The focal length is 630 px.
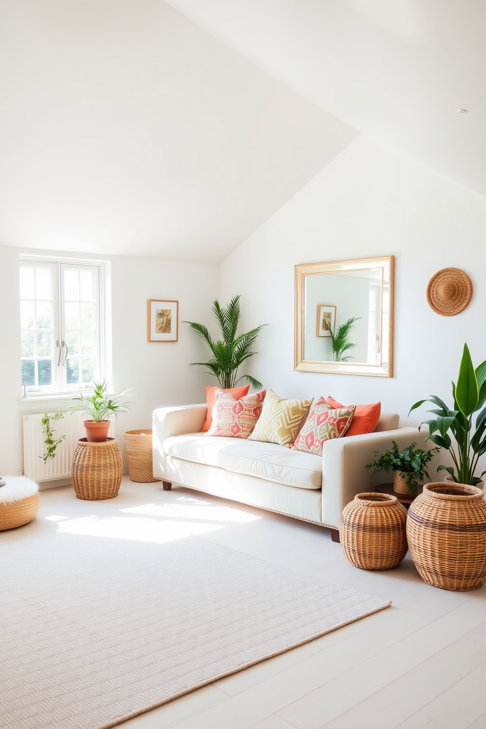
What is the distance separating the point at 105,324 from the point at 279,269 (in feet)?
5.62

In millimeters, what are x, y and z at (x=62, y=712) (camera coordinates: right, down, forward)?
(-630, 1215, 2193)

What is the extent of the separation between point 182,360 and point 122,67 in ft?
10.0

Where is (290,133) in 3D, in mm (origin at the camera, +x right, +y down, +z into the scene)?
(369, -1801, 4910)

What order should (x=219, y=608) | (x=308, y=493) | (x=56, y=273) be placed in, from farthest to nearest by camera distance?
(x=56, y=273) > (x=308, y=493) > (x=219, y=608)

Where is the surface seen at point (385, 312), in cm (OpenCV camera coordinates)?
(114, -42, 502)

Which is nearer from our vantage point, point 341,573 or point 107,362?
point 341,573

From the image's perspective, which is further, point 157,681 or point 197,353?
point 197,353

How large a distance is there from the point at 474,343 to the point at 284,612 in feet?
8.10

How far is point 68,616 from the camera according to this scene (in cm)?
294

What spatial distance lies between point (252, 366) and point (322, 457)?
2188 mm

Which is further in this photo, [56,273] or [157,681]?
[56,273]

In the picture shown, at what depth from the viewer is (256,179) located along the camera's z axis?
5.38 meters

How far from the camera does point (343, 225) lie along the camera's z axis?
5348 millimetres

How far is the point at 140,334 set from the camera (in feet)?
19.6

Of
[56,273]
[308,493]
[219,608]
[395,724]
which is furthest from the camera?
[56,273]

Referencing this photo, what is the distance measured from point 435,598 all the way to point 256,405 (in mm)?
2435

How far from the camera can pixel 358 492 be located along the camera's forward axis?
403cm

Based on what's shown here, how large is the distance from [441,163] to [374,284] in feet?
4.35

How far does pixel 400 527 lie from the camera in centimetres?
347

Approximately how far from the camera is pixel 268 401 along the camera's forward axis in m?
5.18

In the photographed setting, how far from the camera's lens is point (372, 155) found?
5.07 metres

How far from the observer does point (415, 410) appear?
4871mm
